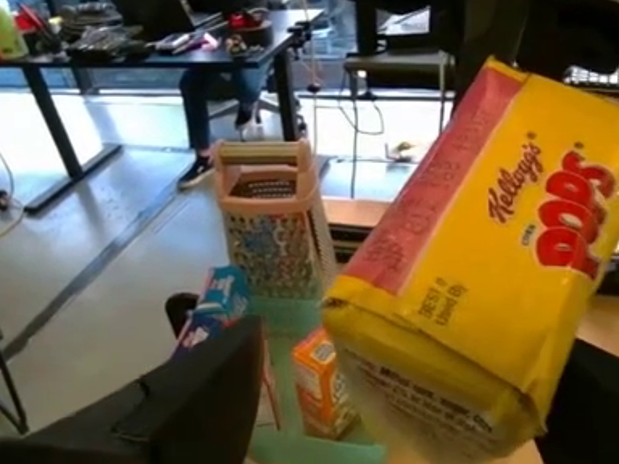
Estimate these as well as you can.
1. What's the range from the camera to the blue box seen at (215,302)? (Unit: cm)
About 55.7cm.
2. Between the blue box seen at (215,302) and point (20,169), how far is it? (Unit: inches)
About 126.8in.
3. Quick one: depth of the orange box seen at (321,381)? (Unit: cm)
About 48.0cm.
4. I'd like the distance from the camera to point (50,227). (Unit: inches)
About 106.4in.
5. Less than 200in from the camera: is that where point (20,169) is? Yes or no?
Yes.
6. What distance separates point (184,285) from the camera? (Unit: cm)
About 220.1cm.
